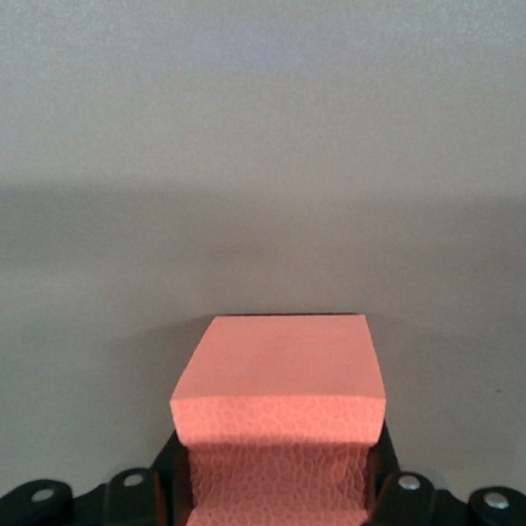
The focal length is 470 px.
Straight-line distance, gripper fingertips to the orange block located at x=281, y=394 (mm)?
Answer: 44
